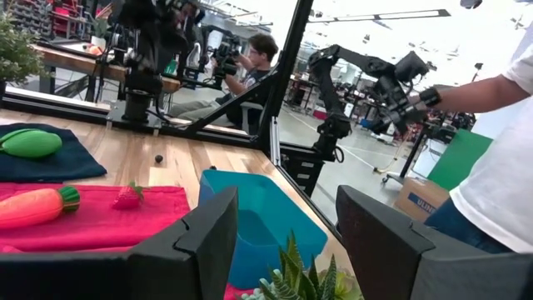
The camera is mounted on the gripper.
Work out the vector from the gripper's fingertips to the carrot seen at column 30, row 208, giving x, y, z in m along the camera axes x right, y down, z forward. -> -0.277, 0.044, 0.190
